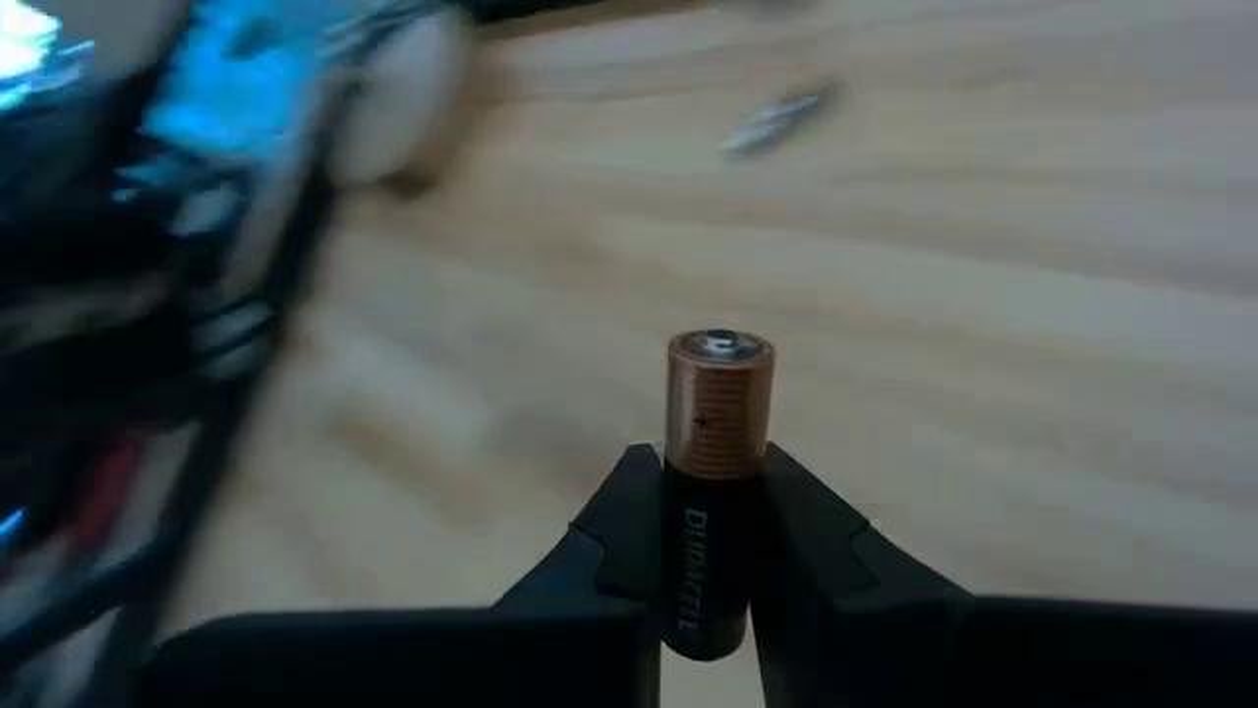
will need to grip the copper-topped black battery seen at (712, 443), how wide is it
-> 0.012 meters
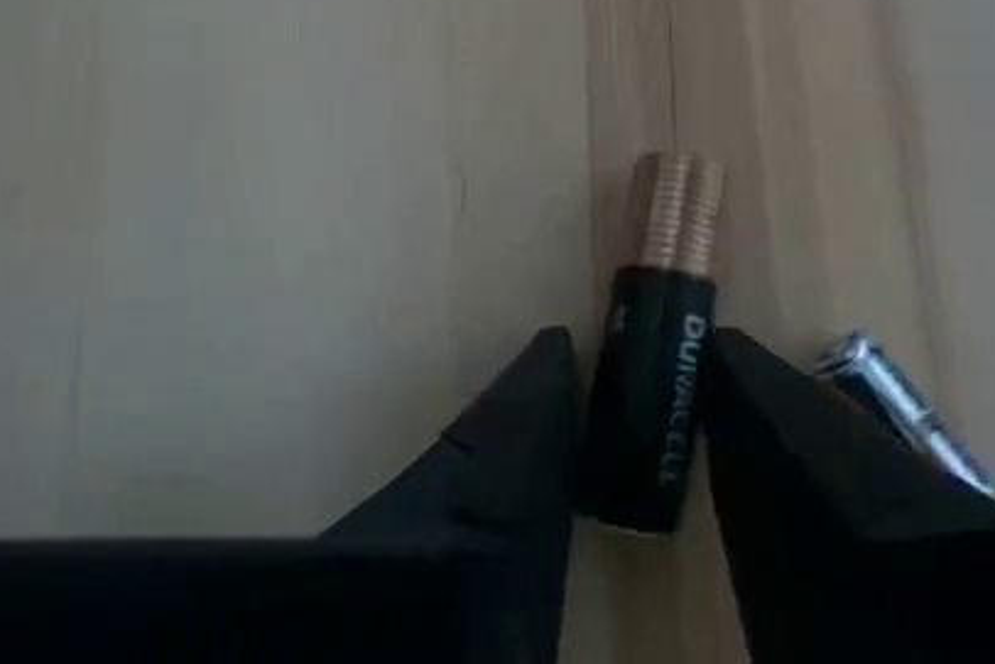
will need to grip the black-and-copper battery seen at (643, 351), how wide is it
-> 0.013 meters
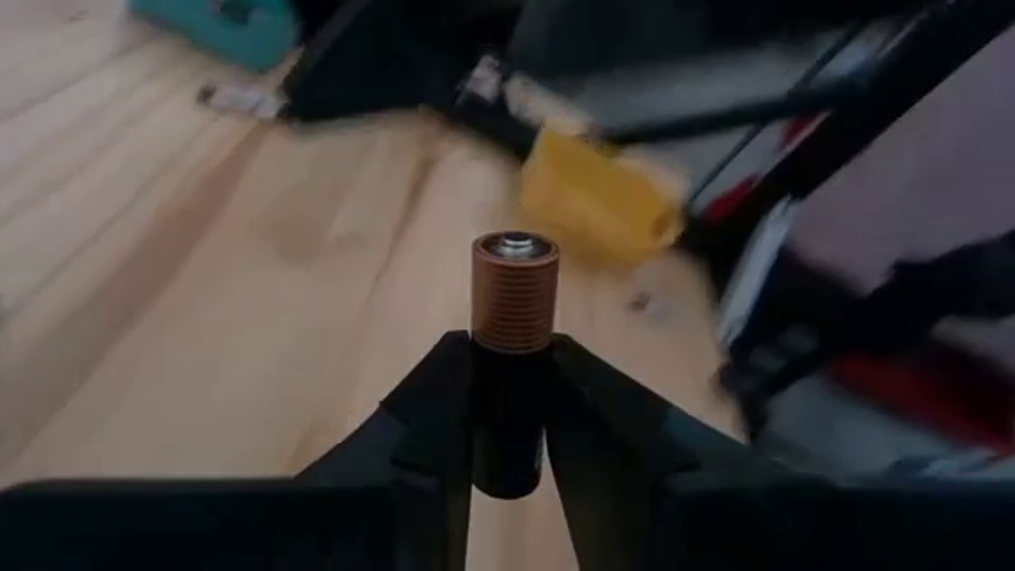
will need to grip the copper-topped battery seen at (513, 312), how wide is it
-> 0.014 meters
